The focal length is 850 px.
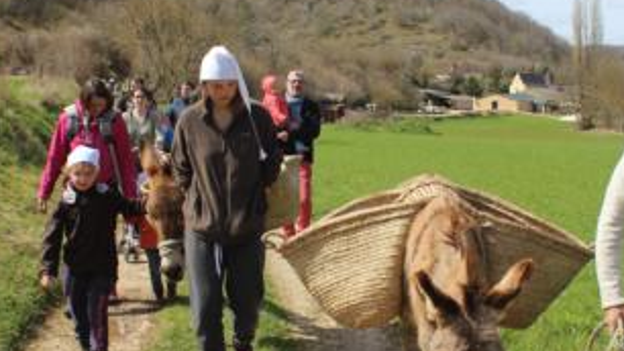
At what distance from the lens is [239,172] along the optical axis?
6.57m

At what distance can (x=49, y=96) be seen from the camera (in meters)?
24.2

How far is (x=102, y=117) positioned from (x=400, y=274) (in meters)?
3.50

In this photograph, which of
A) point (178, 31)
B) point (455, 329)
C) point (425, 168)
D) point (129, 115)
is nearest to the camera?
point (455, 329)

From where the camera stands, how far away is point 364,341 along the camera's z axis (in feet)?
27.9

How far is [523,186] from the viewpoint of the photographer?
94.4 ft

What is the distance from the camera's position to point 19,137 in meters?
17.7

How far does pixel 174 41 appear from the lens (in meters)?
49.3

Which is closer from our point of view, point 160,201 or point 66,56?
point 160,201

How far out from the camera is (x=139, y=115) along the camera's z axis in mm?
11094

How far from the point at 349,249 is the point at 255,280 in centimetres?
112

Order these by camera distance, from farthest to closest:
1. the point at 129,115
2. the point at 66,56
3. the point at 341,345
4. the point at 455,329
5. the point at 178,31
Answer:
the point at 66,56
the point at 178,31
the point at 129,115
the point at 341,345
the point at 455,329

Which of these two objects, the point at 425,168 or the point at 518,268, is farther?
the point at 425,168

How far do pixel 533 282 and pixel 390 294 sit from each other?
0.99m

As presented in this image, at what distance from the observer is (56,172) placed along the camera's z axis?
7977 mm

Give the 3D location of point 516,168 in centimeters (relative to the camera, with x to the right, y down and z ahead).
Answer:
(869, -30, 3630)

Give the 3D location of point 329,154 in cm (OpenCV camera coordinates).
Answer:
(76, -95, 3791)

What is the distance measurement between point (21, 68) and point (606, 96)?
168 feet

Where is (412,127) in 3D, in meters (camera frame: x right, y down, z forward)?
(8.57, -4.08, 72.64)

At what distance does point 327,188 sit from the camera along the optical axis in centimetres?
2307

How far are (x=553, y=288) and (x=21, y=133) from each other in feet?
47.3

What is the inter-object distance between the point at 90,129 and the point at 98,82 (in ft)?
1.54

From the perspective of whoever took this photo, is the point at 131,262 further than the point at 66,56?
No
